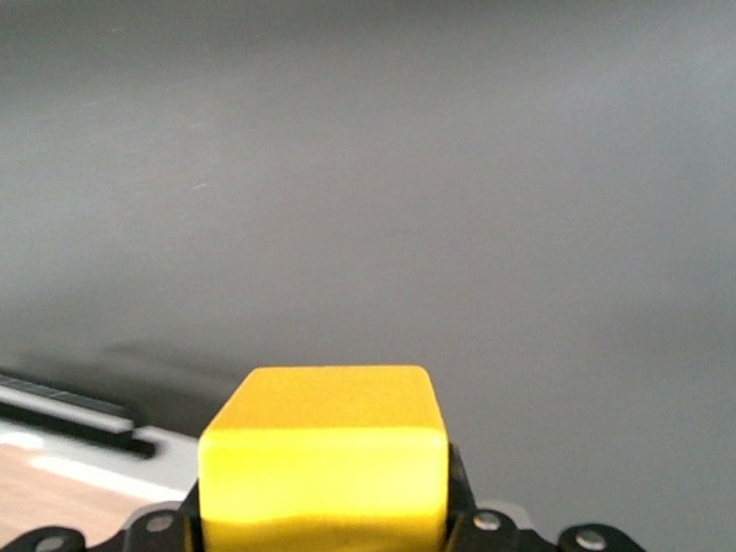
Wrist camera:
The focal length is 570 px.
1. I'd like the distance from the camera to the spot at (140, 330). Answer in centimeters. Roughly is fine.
57 cm.
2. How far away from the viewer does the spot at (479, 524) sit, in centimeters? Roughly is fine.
11 cm.
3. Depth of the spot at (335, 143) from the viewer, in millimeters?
521 mm.
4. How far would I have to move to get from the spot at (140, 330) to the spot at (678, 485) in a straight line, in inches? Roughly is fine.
22 in.
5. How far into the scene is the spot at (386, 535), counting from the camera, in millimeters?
107 mm.
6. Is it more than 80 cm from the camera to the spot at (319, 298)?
No.
